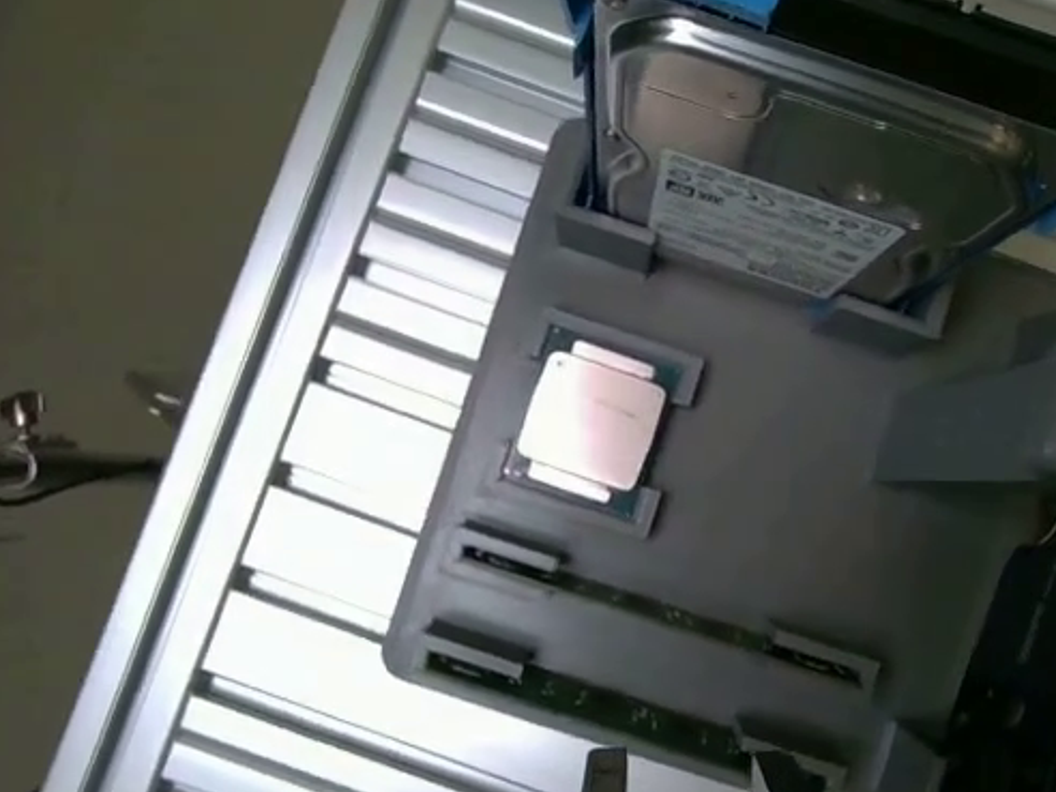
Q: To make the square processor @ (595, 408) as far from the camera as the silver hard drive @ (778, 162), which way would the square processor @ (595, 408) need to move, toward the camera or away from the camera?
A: Toward the camera
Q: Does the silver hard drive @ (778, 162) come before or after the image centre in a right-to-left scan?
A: Before
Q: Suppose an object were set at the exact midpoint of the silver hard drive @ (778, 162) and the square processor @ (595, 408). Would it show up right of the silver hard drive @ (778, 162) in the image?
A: No
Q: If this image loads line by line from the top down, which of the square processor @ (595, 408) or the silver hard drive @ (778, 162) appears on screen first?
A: The silver hard drive
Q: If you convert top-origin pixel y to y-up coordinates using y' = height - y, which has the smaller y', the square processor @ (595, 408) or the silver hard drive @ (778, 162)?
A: The square processor
